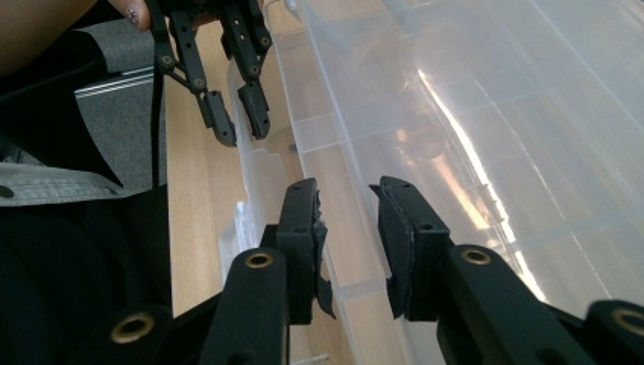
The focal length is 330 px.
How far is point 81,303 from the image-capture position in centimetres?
25.6

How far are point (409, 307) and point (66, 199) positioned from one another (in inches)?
14.54

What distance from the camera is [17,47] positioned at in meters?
0.321

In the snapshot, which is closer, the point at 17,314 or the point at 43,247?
the point at 17,314

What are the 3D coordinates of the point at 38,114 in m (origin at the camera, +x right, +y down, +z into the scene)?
(-0.312, -0.075, 0.362)

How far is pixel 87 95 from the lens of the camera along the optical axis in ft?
4.233

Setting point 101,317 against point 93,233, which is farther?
point 93,233

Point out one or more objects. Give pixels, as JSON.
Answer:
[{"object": "clear partition", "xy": [334, 172]}]

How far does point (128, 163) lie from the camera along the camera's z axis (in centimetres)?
112.1

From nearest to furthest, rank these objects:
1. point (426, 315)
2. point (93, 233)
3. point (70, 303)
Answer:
point (426, 315) → point (70, 303) → point (93, 233)

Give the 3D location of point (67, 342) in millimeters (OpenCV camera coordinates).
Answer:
(-181, 114, 233)

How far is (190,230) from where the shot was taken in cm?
29.4

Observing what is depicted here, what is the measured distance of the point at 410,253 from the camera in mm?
76

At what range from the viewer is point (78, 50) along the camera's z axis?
367 millimetres

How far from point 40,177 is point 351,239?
1.005 ft

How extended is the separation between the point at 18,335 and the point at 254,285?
0.254 meters

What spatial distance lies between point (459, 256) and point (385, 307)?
202mm

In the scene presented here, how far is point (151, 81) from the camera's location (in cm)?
129.7
